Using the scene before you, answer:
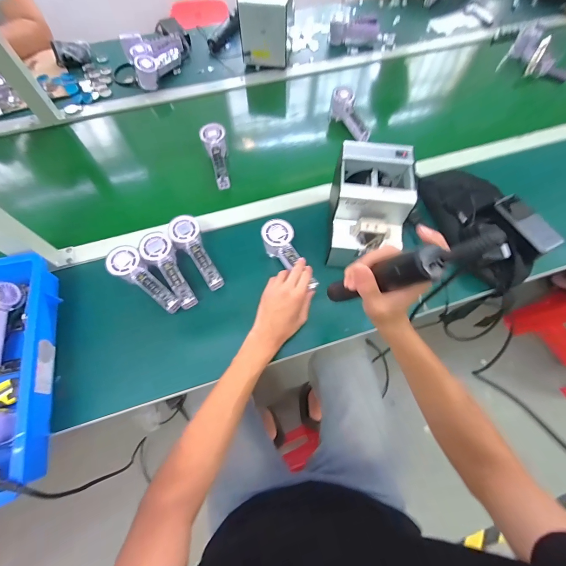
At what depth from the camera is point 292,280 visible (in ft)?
1.59

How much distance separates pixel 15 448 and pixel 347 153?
65.5 centimetres

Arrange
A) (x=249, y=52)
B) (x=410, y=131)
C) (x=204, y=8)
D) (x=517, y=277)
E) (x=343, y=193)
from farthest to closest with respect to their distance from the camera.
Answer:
(x=204, y=8)
(x=410, y=131)
(x=249, y=52)
(x=517, y=277)
(x=343, y=193)

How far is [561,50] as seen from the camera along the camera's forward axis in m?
1.24

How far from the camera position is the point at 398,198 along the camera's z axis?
1.499 ft

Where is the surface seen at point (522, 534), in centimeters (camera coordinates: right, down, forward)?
(24.9, 26.1, 29.7)

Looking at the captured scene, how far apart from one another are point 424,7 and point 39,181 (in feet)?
4.98

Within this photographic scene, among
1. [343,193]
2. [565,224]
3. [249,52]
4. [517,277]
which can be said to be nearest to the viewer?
[343,193]

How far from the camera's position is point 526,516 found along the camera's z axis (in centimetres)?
30.3

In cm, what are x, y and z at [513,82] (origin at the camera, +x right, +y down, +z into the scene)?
(77.3, -67.3, 96.1)

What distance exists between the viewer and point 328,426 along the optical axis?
1.952 feet

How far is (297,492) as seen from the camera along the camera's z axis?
0.50 metres

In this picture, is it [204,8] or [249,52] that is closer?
[249,52]

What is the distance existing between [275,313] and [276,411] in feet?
2.72

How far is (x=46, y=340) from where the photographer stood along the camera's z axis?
48.2 cm

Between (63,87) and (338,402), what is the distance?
1.10m

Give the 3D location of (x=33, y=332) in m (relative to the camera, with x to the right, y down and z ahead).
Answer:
(-0.391, 0.077, 0.450)

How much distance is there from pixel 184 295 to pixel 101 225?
3.162ft

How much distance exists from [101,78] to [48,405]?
88.8 centimetres

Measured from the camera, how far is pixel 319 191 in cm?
62.8

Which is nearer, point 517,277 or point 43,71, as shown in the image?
point 517,277

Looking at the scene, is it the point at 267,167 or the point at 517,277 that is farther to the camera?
the point at 267,167

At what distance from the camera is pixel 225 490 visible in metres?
0.47
